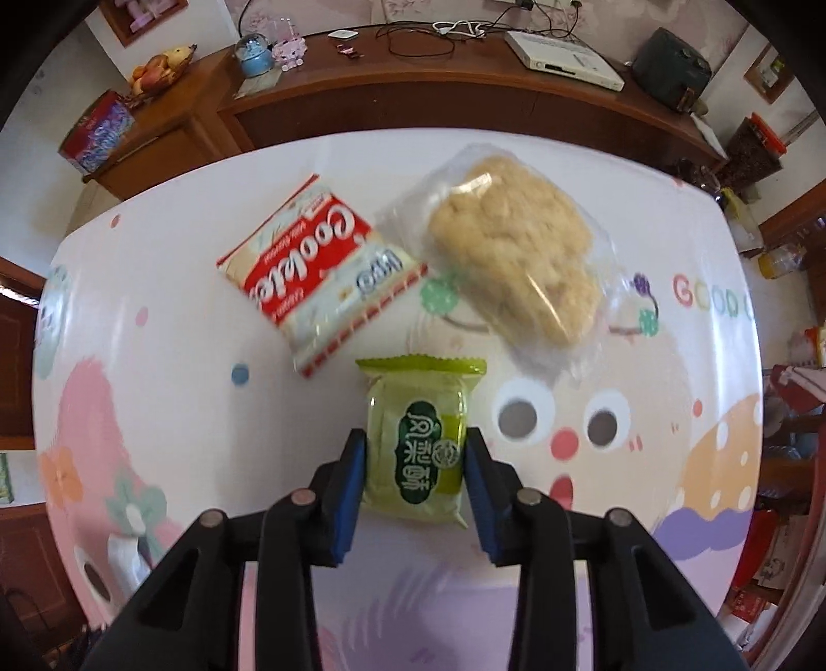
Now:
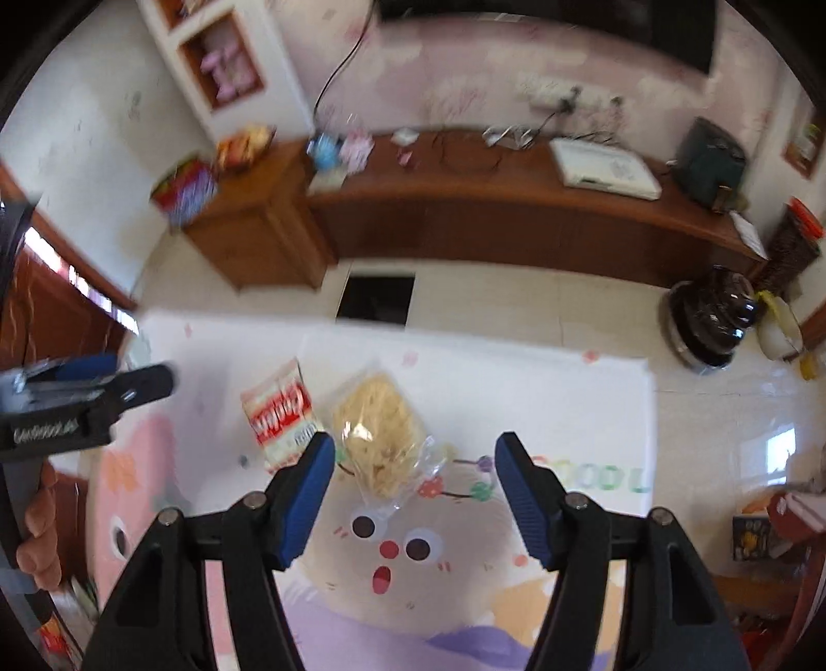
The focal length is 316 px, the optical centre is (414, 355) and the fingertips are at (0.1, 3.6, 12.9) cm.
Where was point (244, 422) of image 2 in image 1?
[233, 299]
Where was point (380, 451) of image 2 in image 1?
[549, 261]
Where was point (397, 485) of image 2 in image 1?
[593, 315]
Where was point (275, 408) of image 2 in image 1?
[297, 245]
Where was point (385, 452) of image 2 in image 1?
[557, 262]
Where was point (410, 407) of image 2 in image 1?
[565, 193]
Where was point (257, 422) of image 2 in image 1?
[263, 284]
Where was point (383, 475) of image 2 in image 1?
[573, 300]
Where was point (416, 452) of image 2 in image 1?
[600, 257]
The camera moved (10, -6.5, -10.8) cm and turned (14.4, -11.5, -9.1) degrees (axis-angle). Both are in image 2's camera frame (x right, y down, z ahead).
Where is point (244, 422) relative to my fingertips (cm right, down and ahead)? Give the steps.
In image 1: (233, 299)
Lens distortion: too large to triangulate
Estimated depth ~ 26.5 cm
Right of the camera ~ -16.1 cm
Down from the camera ~ 6.3 cm
Offset = (right, down, depth) - fingertips = (-16.1, 6.3, 26.5) - (0.1, 3.6, 12.9) = (-16.2, 2.7, 13.6) cm
Is that point where the fingertips would close? no
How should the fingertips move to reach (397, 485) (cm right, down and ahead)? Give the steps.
In image 1: (593, 315)
Lens distortion: large, but it has little effect on this depth
Corrected for the turn = (593, 315) rotated by (-14.4, 11.5, 9.1) degrees = (690, 434)
Disparity in x = 690 - 397 = 293 px
Pixels from centre = 690 - 414 = 276 px
Depth = (focal length * move right - pixels from centre * move ahead) / disparity = (316 * 10 - 276 * (-10.8)) / 293 = (3160 - (-2980.8)) / 293 = 6140.8 / 293 = 21.0 cm
Right of the camera ~ -1.2 cm
Down from the camera ~ 9.2 cm
Offset = (right, down, depth) - fingertips = (-1.2, 9.2, 21.0) - (0.1, 3.6, 12.9) = (-1.3, 5.6, 8.1) cm
Is that point where the fingertips would close? no
